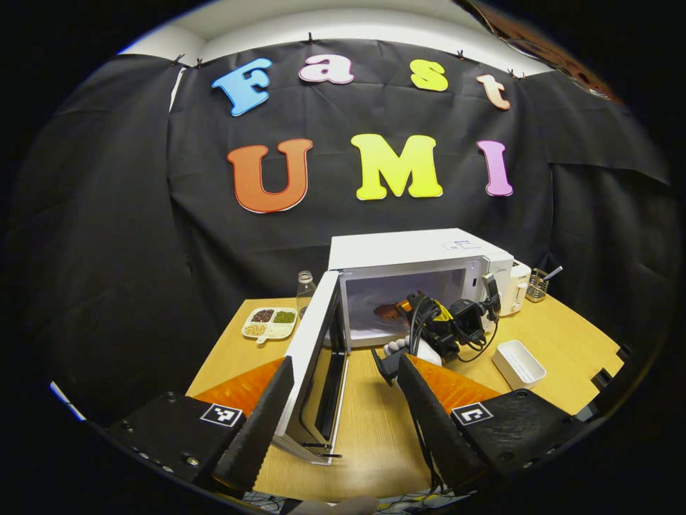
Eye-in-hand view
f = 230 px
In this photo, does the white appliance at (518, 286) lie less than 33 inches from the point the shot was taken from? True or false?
True
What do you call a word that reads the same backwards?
A palindrome
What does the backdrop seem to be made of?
It seems to be made of black fabric.
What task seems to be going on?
Robotic grippers seem to be working with an open microwave, perhaps putting something in or taking it out.
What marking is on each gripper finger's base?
A black and white square tag
